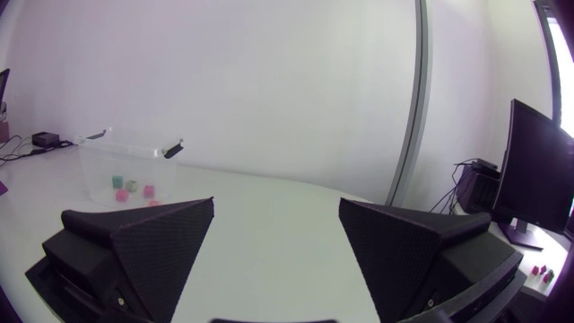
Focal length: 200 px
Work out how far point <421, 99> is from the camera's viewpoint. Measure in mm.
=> 565 millimetres
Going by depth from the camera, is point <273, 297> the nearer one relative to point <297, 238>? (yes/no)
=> yes
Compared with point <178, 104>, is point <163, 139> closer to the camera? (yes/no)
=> yes
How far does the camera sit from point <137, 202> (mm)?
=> 416 millimetres
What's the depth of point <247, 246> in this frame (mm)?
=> 391 millimetres
